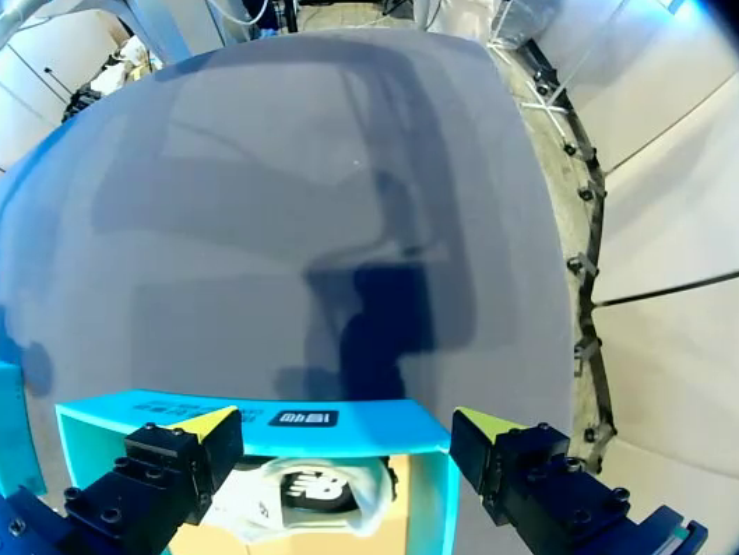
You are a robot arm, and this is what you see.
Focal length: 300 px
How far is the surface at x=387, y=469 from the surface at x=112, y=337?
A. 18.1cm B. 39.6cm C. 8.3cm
B.
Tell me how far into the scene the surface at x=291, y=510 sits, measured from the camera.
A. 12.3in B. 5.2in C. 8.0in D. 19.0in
C.
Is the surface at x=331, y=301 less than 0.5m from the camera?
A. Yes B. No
A.
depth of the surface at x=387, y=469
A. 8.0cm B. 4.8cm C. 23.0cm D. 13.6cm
C.
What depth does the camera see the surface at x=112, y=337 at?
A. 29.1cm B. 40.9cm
A.
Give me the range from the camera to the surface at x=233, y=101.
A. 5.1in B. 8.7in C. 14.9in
C.
